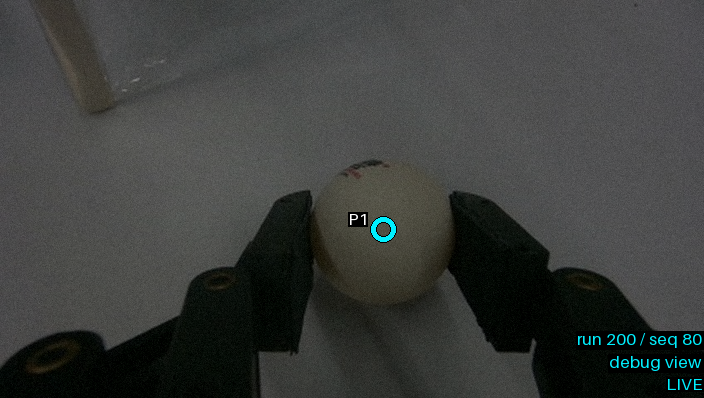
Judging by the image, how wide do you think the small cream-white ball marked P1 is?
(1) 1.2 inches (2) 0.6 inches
1
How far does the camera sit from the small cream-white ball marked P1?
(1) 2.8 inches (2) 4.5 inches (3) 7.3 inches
1
